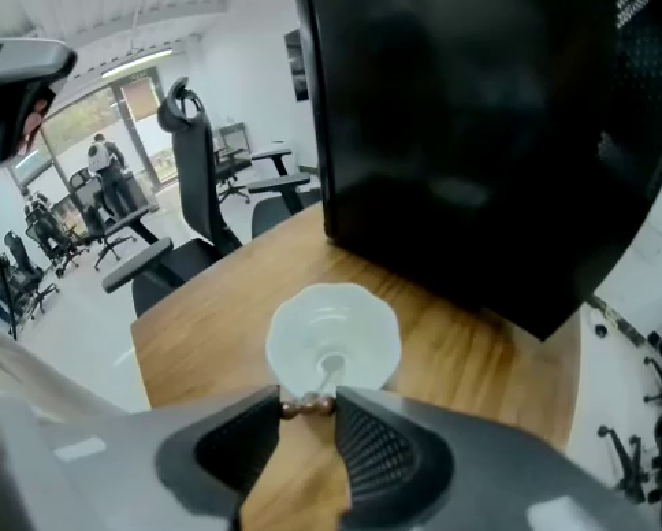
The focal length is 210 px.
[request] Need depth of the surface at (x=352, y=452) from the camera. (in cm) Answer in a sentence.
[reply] The surface at (x=352, y=452) is at a depth of 8.3 centimeters.
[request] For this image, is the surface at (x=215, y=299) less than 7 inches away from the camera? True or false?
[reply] false
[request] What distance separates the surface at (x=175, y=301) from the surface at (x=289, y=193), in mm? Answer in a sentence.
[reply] The actual distance between the surface at (x=175, y=301) and the surface at (x=289, y=193) is close to 571 millimeters.
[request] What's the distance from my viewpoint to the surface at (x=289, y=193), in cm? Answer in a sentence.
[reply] The range from the camera to the surface at (x=289, y=193) is 74.4 centimeters.
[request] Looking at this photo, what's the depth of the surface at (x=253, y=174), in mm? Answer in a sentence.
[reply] The camera is separated from the surface at (x=253, y=174) by 3030 millimeters.
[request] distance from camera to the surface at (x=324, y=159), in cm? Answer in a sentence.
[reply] The surface at (x=324, y=159) sits 27.9 centimeters from the camera.
